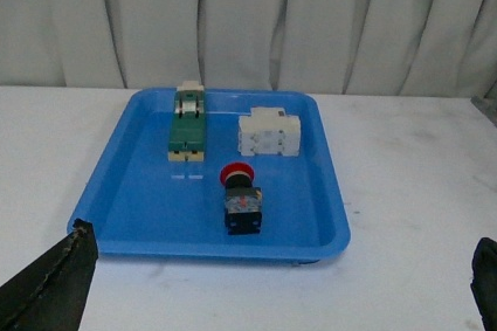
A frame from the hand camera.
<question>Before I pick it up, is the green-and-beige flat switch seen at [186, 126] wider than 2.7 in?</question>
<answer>nope</answer>
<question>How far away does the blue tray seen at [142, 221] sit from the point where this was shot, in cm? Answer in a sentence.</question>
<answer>The blue tray seen at [142, 221] appears at a camera distance of 48.3 cm.</answer>
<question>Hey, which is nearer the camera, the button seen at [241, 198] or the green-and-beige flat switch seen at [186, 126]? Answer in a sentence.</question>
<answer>Between the button seen at [241, 198] and the green-and-beige flat switch seen at [186, 126], the one closer to the camera is the button.</answer>
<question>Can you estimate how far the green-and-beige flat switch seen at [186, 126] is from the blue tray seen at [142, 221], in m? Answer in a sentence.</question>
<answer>The distance from the blue tray seen at [142, 221] to the green-and-beige flat switch seen at [186, 126] is 0.150 m.</answer>
